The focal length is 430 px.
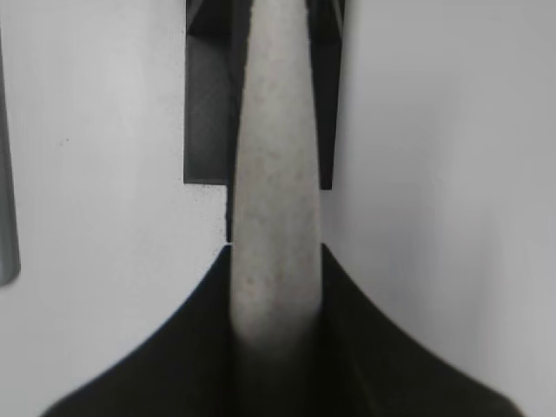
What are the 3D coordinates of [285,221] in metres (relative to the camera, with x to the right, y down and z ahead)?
(0.001, 0.005, 0.073)

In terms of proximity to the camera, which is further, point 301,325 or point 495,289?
point 495,289

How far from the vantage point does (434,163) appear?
0.238 metres

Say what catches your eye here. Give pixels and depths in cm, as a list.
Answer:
- black stand (208,113): 22.1 cm

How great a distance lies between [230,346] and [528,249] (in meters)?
0.225

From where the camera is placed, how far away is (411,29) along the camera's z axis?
0.740ft

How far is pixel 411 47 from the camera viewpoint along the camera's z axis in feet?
0.745

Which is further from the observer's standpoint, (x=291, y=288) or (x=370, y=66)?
(x=370, y=66)

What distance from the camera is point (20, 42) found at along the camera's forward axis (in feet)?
0.704

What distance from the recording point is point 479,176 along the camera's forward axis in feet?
0.790

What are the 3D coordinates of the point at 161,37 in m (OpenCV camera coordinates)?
(-0.060, -0.079, 0.218)

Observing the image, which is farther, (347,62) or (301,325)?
(347,62)

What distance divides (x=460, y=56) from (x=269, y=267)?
20.2 centimetres

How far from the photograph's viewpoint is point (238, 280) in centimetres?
7.8

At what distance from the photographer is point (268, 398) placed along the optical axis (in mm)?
77

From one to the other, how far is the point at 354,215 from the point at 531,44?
13.1 cm

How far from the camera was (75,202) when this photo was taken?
9.02 inches

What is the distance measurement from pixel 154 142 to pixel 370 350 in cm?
18.3
